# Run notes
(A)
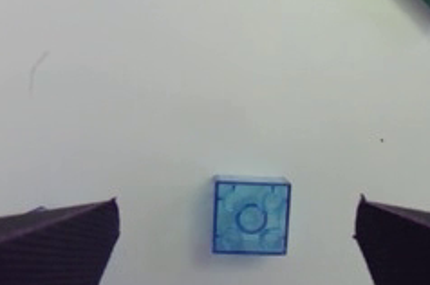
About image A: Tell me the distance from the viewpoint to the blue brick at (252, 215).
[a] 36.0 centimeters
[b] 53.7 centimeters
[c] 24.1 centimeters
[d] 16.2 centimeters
[d] 16.2 centimeters

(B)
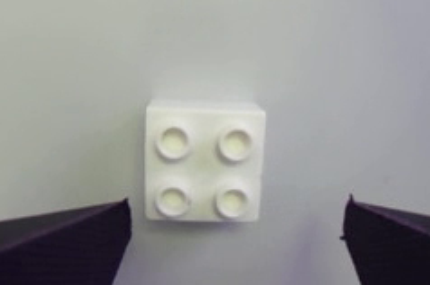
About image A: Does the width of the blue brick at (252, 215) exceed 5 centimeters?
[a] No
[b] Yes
[a] No

